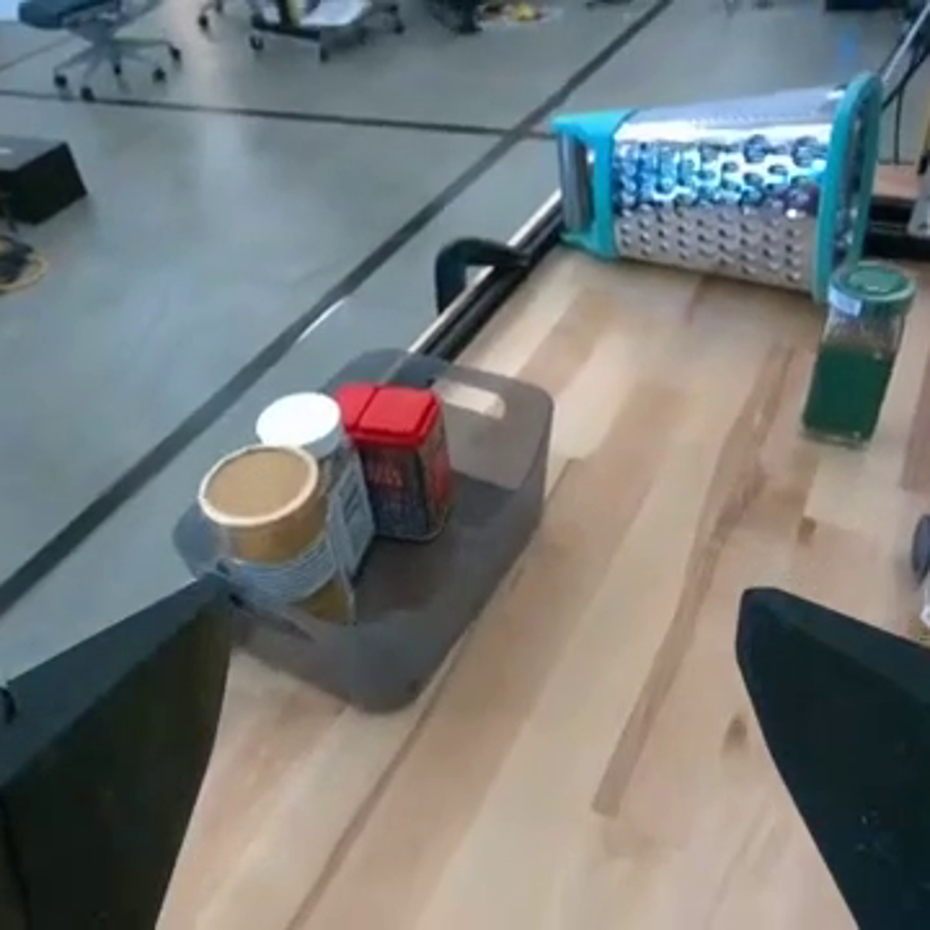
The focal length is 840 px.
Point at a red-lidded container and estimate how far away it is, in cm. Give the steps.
Position in the image: (393, 414)
Edges: (384, 387), (429, 537)
Size in pixels = √((429 − 384)² + (537 − 387)²) = 157 px
Real size ≈ 9.4 cm
Distance = focal length × real size / size in pixels = 840 × 9.4 / 157 = 50.3 cm
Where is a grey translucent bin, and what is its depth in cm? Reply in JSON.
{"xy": [412, 567], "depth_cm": 50.0}
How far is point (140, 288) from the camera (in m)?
2.674
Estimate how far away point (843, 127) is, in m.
0.541
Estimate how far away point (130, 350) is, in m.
2.416
